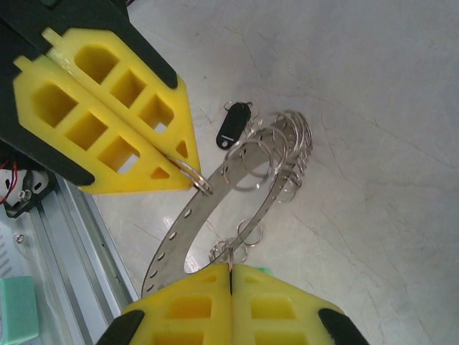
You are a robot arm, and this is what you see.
(1) Would you mind estimating how wide the black key is?
Solution: 0.8 in
(2) I need the length of the black key.
Solution: 1.9 in
(3) Camera distance of the black key?
Solution: 10.6 in
